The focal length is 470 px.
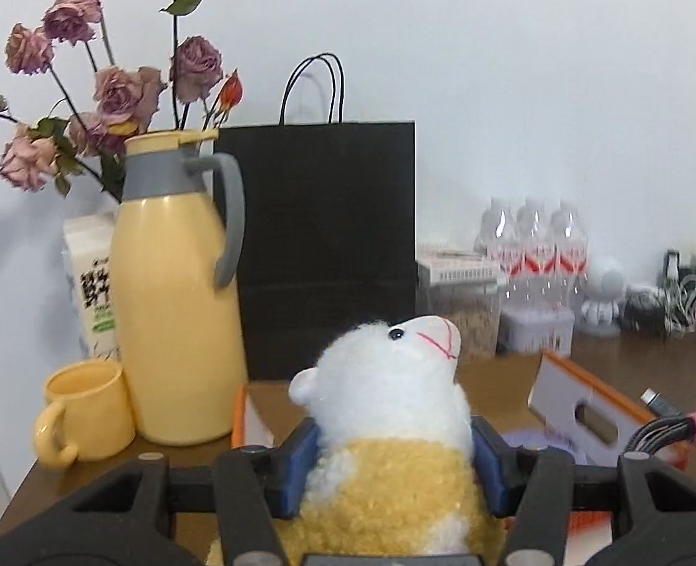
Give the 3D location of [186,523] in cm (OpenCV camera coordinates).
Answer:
(-13.6, 19.1, 32.6)

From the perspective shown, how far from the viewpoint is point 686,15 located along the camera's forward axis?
651 mm

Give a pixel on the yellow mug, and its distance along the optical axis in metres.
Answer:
[83, 414], 0.396 metres

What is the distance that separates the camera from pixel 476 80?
65.1cm

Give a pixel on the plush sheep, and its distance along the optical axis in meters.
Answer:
(392, 427), 0.118 meters

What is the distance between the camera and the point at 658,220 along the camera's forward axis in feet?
2.436

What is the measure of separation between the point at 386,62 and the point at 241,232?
38.2cm

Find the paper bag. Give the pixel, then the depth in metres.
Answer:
(330, 221), 0.571 metres

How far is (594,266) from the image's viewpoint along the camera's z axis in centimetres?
69.9

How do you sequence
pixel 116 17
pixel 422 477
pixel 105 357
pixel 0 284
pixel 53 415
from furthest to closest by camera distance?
pixel 0 284, pixel 116 17, pixel 105 357, pixel 53 415, pixel 422 477

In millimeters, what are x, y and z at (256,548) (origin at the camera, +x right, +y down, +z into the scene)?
(-15, 40, 62)

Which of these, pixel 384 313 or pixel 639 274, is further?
pixel 639 274

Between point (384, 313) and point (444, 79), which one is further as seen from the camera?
point (444, 79)

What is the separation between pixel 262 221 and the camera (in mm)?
564

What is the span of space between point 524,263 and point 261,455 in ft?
2.121

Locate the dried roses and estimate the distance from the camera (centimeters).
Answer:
[121, 95], 40.3 centimeters

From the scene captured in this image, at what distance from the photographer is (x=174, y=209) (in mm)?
416

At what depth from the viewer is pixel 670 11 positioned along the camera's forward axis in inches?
25.49

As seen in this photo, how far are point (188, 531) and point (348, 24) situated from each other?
0.656 m

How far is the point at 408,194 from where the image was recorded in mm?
563

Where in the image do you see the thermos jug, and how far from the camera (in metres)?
[180,296], 0.418 metres

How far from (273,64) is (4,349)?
2.100 ft
